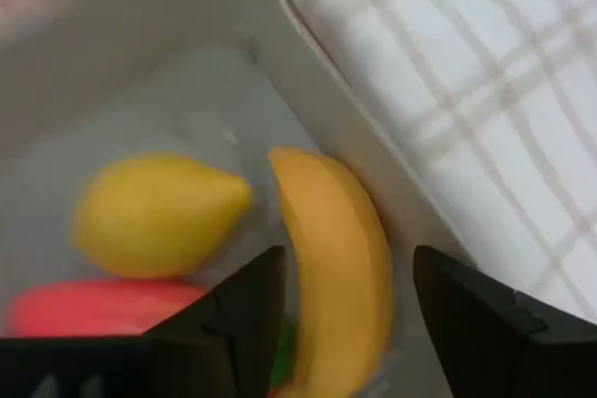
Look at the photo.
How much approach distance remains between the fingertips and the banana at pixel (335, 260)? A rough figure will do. 5 mm
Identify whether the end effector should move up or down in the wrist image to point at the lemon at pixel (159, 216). up
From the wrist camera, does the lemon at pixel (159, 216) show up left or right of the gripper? left
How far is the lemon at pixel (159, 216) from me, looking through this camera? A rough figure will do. 108 mm
